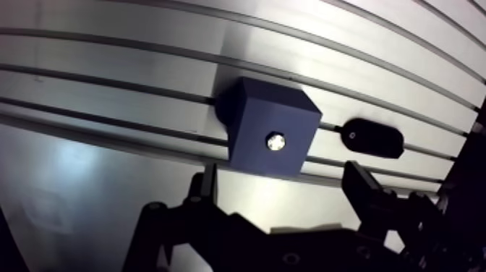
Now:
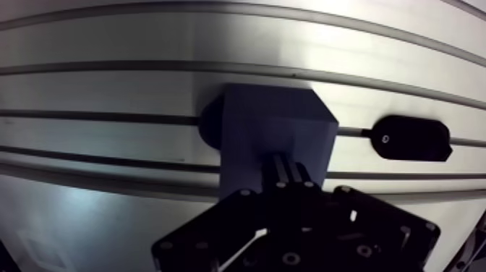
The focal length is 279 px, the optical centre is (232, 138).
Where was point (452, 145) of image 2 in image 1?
[404, 148]
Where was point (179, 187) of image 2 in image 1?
[186, 154]
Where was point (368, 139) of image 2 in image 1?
[339, 133]
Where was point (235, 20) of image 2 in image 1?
[256, 31]
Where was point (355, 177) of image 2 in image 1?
[325, 163]
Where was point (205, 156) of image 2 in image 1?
[215, 130]
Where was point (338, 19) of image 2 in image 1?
[329, 42]
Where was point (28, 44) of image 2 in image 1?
[77, 15]
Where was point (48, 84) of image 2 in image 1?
[90, 53]
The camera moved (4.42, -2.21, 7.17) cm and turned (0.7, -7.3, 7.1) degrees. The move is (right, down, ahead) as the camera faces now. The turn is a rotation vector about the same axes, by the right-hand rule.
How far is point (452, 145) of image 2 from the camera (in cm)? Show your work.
In image 1: (404, 148)
Lens distortion: too large to triangulate
Estimated depth ~ 25.3 cm
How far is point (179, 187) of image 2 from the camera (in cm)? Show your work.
In image 1: (186, 154)
Lens distortion: small
Corrected for the turn = (186, 154) rotated by (-0.7, 7.3, -7.1) degrees = (224, 161)
Shift in x = 224 - 179 = 45 px
Pixels from centre = 224 - 232 = -8 px
Depth = (focal length * move right - pixels from centre * move ahead) / shift = (279 * 4.42 - (-8) * 7.17) / 45 = (1233.18 - (-57.36)) / 45 = 1290.54 / 45 = 28.7 cm
